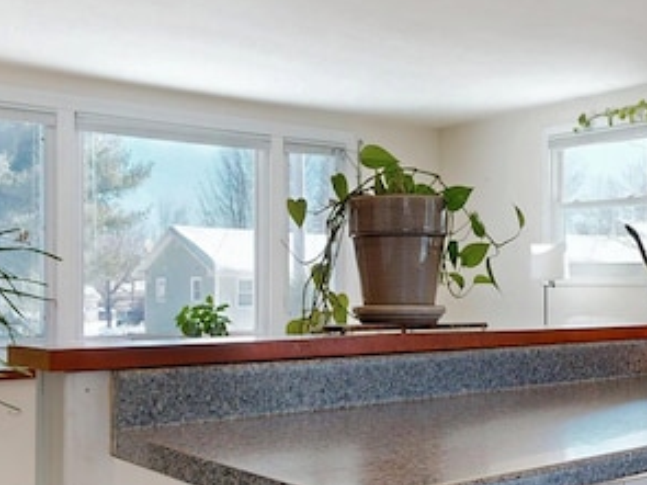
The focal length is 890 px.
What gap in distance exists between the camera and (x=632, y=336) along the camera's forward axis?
1.93 m

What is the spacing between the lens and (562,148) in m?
5.96

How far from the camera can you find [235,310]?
6122 mm

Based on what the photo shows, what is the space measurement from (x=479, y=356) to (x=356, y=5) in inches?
103

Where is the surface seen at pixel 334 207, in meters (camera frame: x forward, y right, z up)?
(1.71, 0.02, 0.07)

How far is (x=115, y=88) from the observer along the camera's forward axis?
5663 millimetres

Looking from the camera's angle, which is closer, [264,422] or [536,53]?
[264,422]

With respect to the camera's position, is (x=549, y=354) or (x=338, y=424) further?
(x=549, y=354)

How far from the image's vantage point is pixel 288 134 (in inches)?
248

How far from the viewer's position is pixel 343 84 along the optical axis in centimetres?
545

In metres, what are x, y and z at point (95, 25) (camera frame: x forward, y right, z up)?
(4.37, -1.04, 1.01)

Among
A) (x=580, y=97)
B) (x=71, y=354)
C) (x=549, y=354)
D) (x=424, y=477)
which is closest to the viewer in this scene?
(x=424, y=477)

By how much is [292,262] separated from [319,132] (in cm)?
94

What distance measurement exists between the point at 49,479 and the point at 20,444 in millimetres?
131

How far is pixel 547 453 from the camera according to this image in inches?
40.4

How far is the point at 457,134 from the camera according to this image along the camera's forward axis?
270 inches

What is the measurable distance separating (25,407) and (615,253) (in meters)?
4.84

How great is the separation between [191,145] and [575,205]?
8.50 ft

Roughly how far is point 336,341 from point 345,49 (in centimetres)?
340

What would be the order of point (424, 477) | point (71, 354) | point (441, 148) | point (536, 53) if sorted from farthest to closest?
point (441, 148) > point (536, 53) > point (71, 354) > point (424, 477)

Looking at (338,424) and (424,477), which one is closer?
(424,477)

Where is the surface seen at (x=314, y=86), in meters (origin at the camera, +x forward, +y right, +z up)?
(5.52, -0.04, 0.95)

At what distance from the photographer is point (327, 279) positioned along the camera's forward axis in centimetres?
175
